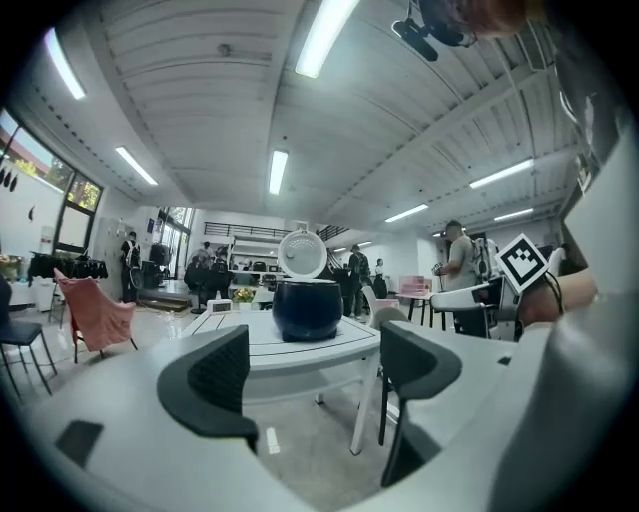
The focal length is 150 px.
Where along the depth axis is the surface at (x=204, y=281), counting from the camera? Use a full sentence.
Seen from the camera, the surface at (x=204, y=281) lies at a depth of 2.29 metres.
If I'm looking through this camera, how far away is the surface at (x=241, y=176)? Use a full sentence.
Measured from the camera, the surface at (x=241, y=176) is 2.65 metres away.
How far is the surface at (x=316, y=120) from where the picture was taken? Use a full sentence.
Looking through the camera, the surface at (x=316, y=120) is about 1.55 metres away.
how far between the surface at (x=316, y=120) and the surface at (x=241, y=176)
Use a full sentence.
The distance from the surface at (x=316, y=120) to the surface at (x=241, y=176) is 1.87 metres.
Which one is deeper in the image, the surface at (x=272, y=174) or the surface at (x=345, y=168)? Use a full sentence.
From the camera's viewpoint, the farther of the surface at (x=345, y=168) and the surface at (x=272, y=174) is the surface at (x=345, y=168).
